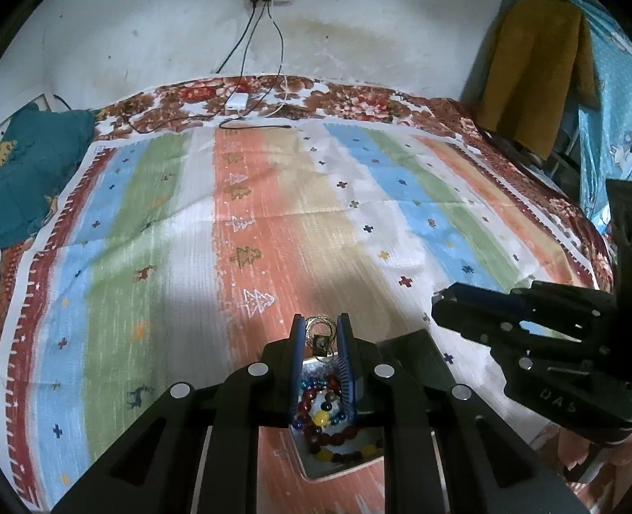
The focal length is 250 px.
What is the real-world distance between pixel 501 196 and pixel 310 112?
26.60 inches

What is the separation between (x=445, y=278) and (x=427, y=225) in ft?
0.396

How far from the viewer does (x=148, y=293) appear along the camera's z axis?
0.846ft

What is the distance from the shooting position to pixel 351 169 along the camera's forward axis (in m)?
0.511

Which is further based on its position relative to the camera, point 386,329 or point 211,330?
point 386,329

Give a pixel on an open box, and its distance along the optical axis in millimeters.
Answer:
(316, 472), 163 millimeters

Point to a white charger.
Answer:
(237, 101)

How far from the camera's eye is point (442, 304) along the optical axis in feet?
0.434

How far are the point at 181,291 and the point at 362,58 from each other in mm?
1125

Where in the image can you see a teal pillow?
(31,170)

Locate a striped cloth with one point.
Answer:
(275, 220)

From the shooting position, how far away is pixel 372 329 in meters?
0.279

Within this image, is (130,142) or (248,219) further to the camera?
(130,142)

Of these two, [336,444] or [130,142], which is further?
[130,142]

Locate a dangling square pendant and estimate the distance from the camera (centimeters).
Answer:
(321, 340), 12.0 centimeters

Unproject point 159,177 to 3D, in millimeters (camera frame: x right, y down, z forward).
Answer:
(-310, -159, 418)

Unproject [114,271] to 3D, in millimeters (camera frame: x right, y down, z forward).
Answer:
(-275, 18, 265)

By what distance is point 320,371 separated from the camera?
214mm

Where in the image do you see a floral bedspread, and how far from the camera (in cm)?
(357, 100), 84.9 cm

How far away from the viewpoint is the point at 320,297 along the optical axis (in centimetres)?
29.8

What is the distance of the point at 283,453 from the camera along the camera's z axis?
0.573 ft

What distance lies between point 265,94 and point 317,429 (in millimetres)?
956

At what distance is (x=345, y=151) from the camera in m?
0.577
